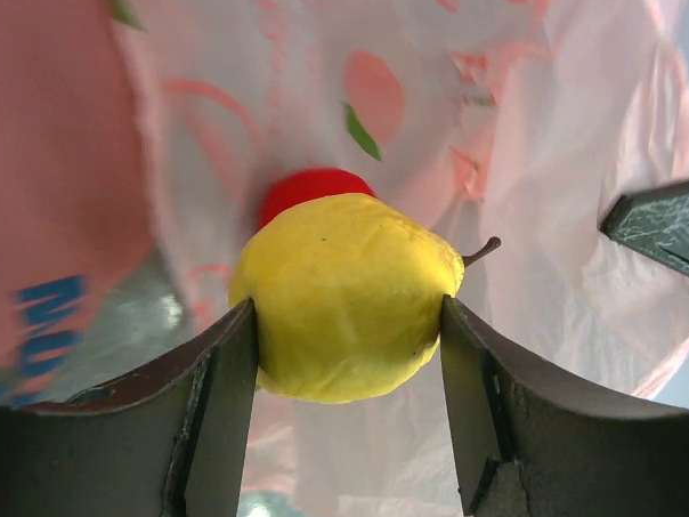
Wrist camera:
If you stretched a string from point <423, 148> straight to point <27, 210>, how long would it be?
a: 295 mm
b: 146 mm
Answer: a
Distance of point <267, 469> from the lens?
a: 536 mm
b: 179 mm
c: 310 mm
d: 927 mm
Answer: c
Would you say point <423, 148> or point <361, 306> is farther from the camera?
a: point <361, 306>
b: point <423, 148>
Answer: b
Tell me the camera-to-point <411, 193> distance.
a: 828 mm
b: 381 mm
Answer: b
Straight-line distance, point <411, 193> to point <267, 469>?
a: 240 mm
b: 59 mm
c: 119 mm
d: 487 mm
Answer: a
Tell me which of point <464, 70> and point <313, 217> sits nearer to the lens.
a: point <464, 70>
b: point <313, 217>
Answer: b
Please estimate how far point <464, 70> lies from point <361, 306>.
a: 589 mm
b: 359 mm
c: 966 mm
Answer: b
